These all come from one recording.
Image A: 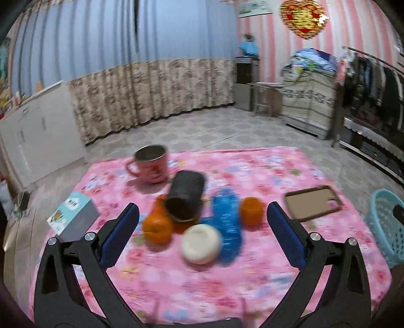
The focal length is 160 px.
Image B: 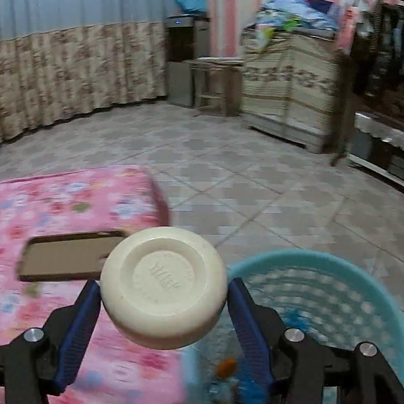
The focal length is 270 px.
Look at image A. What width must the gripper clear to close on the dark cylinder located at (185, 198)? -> Approx. 2.2in
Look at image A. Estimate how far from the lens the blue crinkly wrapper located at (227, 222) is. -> Approx. 8.6in
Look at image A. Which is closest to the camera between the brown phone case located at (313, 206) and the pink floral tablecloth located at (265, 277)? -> The pink floral tablecloth
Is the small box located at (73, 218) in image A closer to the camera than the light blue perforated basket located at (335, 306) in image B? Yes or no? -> Yes
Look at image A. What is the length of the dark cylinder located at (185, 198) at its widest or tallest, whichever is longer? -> Approx. 3.6in
